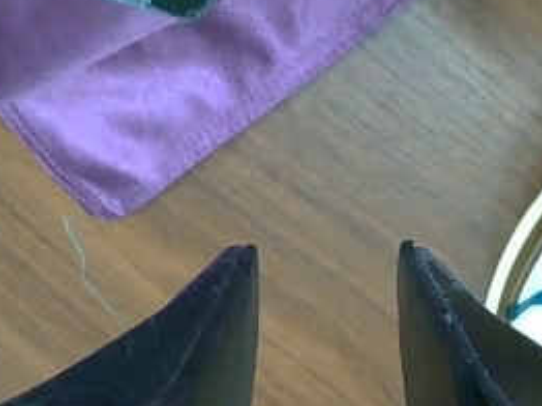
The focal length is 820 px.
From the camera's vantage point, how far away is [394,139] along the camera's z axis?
0.777 ft

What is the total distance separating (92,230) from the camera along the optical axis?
0.980 ft

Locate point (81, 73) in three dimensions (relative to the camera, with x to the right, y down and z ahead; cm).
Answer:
(-6.0, -4.1, 26.2)

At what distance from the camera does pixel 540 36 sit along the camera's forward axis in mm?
207

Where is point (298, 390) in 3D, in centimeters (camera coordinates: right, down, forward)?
(1.1, 6.7, 29.7)

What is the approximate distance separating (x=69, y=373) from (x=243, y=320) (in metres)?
0.038

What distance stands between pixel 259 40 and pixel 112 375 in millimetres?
161

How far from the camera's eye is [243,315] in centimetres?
12.3

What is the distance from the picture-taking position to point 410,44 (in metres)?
0.222

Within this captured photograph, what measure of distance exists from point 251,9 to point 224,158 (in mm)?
53

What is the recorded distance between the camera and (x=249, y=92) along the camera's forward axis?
245 mm

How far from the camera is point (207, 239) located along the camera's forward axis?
28.0 centimetres

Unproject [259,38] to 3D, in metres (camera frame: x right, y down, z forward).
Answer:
(-0.003, -0.048, 0.234)

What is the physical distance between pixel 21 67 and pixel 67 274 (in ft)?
0.293

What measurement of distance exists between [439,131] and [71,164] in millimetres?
129

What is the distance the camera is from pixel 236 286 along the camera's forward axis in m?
0.120

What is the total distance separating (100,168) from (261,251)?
0.062 metres

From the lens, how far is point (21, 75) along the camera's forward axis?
0.845 ft
